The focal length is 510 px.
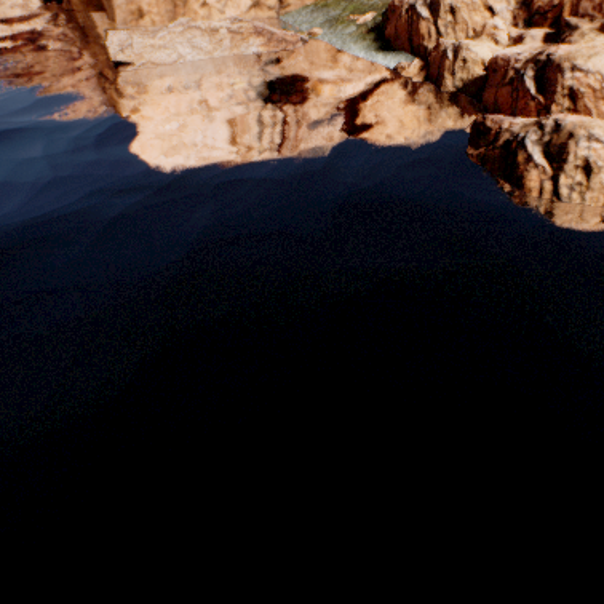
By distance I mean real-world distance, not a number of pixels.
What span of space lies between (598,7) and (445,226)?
55.2 feet

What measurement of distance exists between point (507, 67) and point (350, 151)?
28.3 feet

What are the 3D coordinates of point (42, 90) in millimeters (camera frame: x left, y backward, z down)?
(14196, -28991, -11923)

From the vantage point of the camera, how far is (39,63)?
1337 inches

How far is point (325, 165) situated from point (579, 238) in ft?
31.3

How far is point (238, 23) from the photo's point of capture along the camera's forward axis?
32913mm

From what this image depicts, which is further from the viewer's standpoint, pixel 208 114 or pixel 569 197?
pixel 208 114

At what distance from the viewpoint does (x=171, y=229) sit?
16396mm

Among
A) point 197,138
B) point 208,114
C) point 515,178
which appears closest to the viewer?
point 515,178

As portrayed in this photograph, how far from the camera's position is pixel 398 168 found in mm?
18500

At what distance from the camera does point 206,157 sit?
20514 millimetres

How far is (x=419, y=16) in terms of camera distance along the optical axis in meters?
27.7

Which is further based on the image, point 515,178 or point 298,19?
point 298,19

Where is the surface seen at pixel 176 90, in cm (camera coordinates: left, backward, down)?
(681, -2773, -1175)

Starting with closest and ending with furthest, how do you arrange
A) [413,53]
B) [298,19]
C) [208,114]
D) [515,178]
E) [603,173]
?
[603,173]
[515,178]
[208,114]
[413,53]
[298,19]

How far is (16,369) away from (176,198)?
7.58 m

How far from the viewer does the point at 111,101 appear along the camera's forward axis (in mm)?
26737

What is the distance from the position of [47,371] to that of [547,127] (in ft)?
53.9

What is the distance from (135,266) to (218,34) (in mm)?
24435

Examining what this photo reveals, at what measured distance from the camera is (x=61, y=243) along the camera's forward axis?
1632cm

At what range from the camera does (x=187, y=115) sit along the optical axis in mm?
24401

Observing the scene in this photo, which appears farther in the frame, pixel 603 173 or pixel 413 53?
pixel 413 53

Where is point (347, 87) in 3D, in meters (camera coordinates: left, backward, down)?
(-2.47, -26.37, -11.81)
